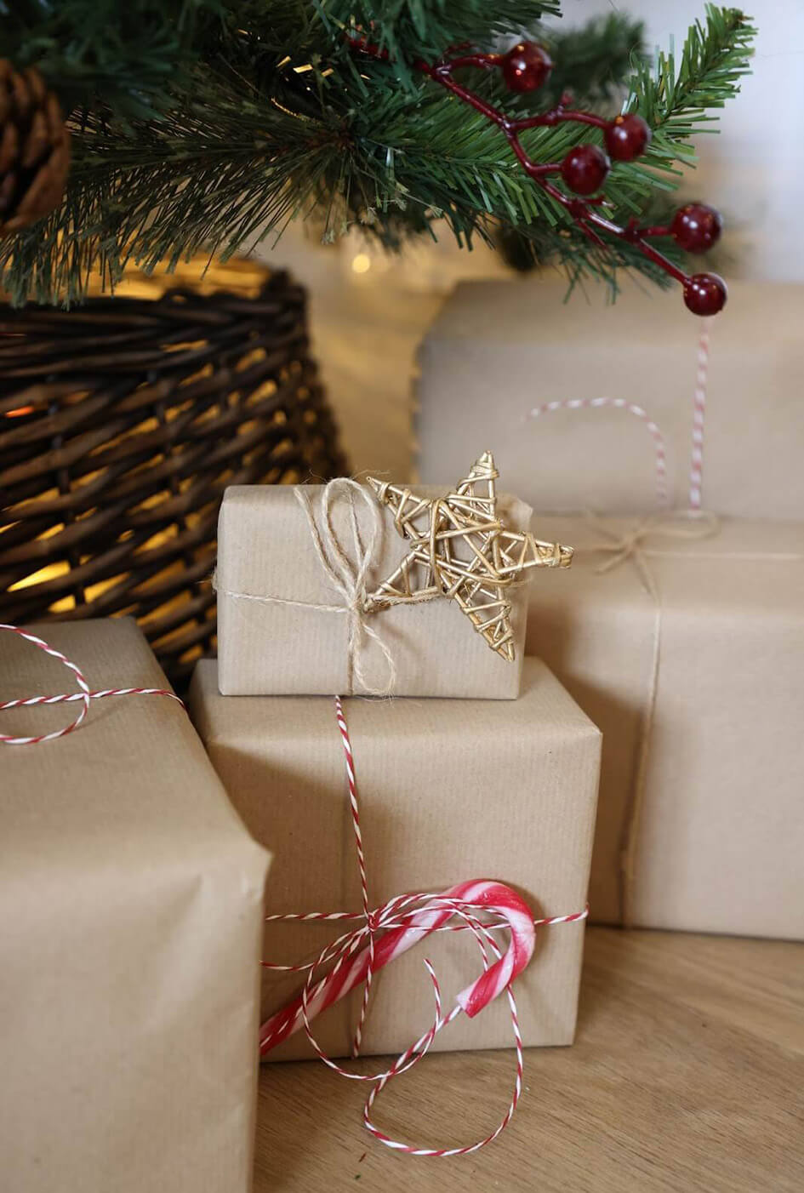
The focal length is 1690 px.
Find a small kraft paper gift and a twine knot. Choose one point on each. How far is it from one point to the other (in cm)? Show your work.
Small kraft paper gift: pixel (408, 845), depth ~ 72.9 cm
Twine knot: pixel (350, 572), depth ~ 72.1 cm
Gap across the image ~ 12.0 cm
Depth gap = 72.9 - 72.1 = 0.8 cm
Distance = sqrt(gap across the image**2 + depth gap**2) = sqrt(12.0**2 + 0.8**2) = 12.0 cm
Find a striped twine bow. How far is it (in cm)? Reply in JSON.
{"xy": [396, 940], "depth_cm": 73.1}
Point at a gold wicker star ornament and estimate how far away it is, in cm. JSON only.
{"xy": [463, 554], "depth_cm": 72.2}
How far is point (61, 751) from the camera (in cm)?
67.2
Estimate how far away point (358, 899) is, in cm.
73.2
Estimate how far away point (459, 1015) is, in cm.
75.2
